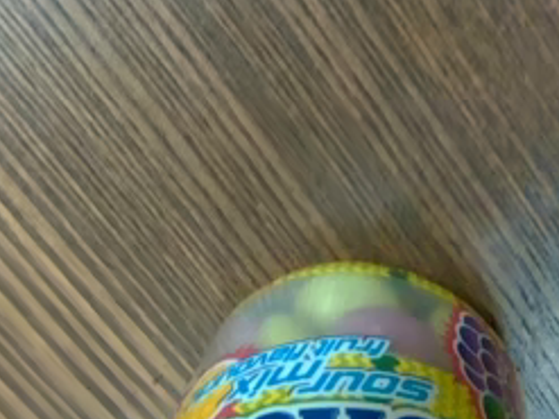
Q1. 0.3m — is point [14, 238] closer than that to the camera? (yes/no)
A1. yes

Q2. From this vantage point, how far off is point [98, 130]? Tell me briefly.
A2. The estimated depth of point [98, 130] from the camera is 0.131m.

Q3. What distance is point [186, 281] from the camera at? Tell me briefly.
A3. The camera sees point [186, 281] at a depth of 0.141m.

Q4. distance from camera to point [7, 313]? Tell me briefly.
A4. The camera is separated from point [7, 313] by 0.155m.

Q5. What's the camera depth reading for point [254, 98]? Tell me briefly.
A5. Seen from the camera, point [254, 98] lies at a depth of 0.123m.

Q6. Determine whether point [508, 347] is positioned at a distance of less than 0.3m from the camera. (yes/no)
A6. yes

